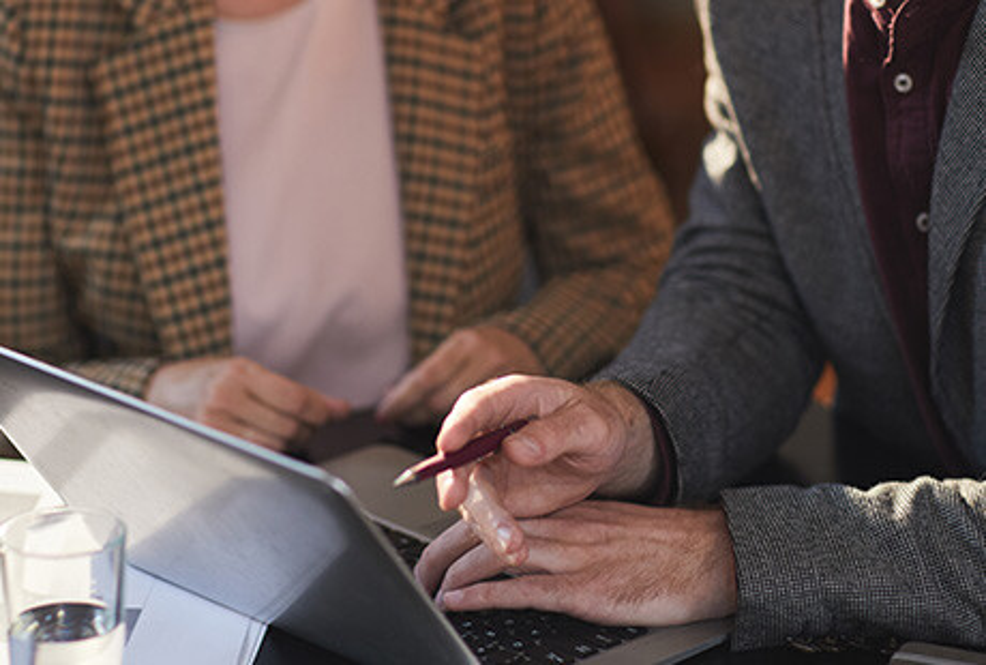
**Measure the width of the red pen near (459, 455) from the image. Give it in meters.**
0.008 m

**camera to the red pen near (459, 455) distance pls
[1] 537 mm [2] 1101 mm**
[2]

